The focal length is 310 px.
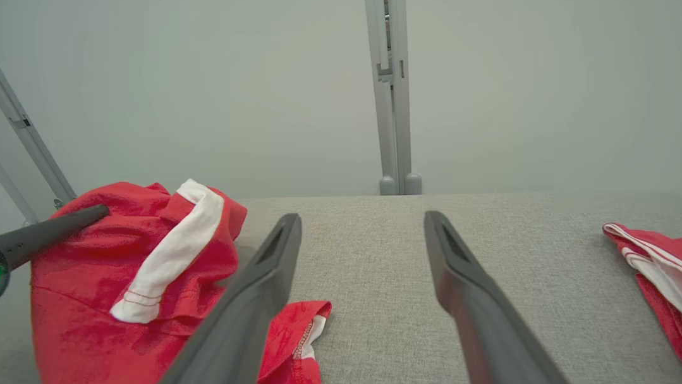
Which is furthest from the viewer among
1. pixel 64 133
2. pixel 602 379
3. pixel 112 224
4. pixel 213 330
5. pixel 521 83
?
pixel 64 133

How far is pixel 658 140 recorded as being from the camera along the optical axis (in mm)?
601

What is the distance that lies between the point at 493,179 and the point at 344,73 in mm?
413

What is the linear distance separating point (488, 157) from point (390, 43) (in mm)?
326

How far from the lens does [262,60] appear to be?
26.08 inches

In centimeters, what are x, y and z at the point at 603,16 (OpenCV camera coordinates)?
(46.8, -31.4, 52.4)

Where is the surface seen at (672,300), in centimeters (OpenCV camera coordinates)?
(23.0, 7.5, 19.8)

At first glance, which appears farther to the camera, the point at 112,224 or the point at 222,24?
the point at 222,24

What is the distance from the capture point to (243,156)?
783mm

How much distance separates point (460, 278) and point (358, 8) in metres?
0.630

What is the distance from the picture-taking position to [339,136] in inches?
28.27

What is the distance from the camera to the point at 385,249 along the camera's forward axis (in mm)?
315

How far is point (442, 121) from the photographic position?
66.6 cm

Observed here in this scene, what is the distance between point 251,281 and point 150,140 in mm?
867

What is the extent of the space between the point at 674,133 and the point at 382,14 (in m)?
0.640

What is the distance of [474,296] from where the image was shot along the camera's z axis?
75 mm

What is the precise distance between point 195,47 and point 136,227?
1.881ft

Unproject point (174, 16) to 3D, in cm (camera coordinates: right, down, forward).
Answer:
(-34.2, -36.3, 64.7)

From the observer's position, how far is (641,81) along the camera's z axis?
55.9 cm

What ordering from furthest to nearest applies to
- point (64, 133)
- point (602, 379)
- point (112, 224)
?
1. point (64, 133)
2. point (112, 224)
3. point (602, 379)

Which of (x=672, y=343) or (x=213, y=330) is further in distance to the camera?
(x=672, y=343)

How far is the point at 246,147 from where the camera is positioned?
2.521 feet

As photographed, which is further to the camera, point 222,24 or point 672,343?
point 222,24
